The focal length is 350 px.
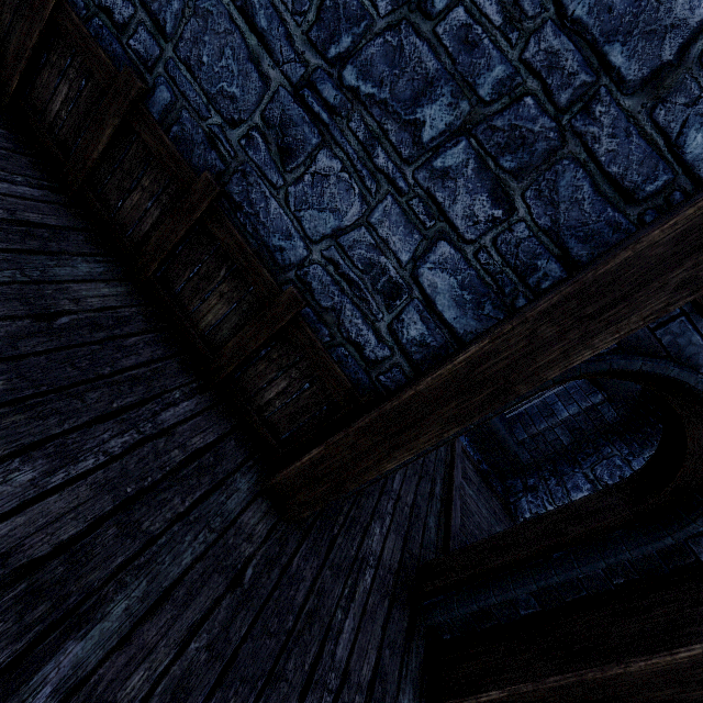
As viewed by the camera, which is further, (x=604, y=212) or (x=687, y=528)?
(x=687, y=528)

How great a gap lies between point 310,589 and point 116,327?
2330 mm

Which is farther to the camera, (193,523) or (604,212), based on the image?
(193,523)

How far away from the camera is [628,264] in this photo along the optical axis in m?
1.70

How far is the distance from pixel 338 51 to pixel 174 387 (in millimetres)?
2477

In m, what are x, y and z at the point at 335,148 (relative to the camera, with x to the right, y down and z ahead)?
(-0.10, -1.30, 2.25)

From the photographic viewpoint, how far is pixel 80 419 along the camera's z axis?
6.54 feet

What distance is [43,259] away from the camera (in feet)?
7.85

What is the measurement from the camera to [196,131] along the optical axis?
252 centimetres

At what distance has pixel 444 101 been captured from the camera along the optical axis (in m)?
2.01

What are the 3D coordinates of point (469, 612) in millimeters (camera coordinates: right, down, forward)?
(965, 2131, 2871)

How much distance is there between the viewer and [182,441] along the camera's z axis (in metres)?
2.41

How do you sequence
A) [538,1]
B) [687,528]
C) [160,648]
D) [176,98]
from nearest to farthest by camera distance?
[160,648] → [538,1] → [687,528] → [176,98]

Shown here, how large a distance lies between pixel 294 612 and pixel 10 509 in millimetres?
1704

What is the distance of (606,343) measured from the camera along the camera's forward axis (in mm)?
1792

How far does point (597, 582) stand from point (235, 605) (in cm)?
257

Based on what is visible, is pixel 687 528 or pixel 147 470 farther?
pixel 687 528

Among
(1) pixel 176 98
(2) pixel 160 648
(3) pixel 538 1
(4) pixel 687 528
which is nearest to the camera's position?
(2) pixel 160 648

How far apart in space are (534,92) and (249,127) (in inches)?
69.0

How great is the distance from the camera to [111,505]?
186cm

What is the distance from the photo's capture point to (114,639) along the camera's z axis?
1574 mm

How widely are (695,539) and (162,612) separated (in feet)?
10.9

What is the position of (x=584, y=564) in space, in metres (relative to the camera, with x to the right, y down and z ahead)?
(1.68, 1.53, 2.53)
